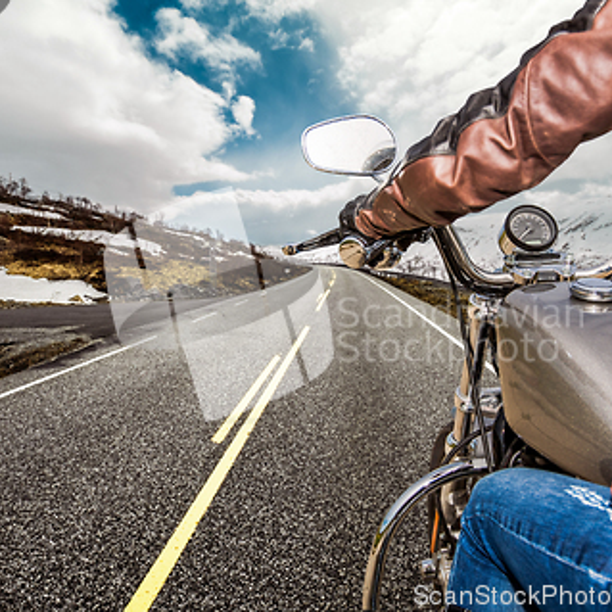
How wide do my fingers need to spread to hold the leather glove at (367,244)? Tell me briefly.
Just about 11.3 centimetres.
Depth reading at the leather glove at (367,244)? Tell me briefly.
Somewhere near 65.1 centimetres.
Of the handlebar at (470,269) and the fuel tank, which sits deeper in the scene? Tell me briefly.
Farther: the handlebar
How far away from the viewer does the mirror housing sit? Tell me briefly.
Roughly 66.3 centimetres.
